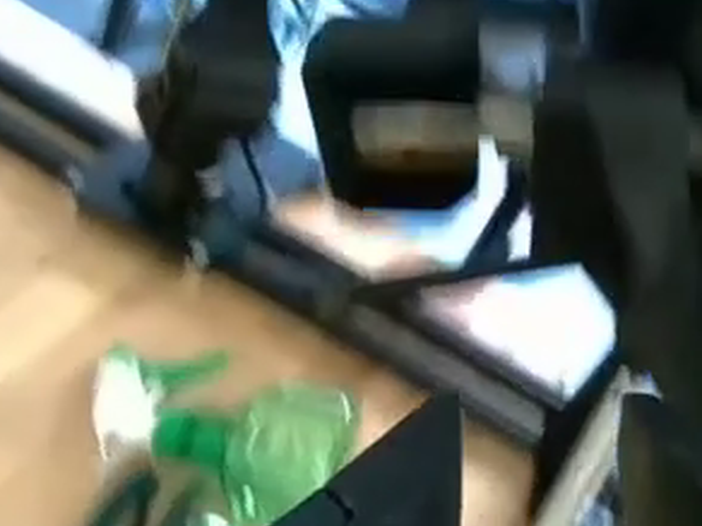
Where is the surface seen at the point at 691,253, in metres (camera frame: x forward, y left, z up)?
(0.147, -0.068, 0.002)

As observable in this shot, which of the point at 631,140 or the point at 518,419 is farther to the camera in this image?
the point at 518,419

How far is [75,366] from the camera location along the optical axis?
522mm

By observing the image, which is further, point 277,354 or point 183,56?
point 277,354

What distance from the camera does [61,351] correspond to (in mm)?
527

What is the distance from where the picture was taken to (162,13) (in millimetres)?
2552

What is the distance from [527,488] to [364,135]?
455 mm

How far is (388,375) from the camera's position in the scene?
61.0 centimetres

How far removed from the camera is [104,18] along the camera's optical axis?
238.9 cm

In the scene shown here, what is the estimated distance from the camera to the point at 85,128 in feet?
2.23

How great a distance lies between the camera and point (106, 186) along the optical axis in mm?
630

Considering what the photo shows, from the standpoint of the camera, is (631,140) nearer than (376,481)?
No

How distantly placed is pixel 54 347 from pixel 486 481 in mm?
310

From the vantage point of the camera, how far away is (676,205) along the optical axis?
0.15m

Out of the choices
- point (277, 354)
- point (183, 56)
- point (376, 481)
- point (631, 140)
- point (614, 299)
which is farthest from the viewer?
point (277, 354)

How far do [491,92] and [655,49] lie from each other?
39 millimetres

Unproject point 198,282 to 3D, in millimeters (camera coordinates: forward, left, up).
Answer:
(616, 113, -15)

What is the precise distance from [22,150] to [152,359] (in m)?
0.22

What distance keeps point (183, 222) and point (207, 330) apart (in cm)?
9.3

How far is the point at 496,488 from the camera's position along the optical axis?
56.3 cm

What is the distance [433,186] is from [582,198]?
0.144 ft

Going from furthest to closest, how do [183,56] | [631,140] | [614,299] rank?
[183,56], [614,299], [631,140]

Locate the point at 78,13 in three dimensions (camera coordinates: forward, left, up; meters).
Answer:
(2.598, 0.835, 0.778)
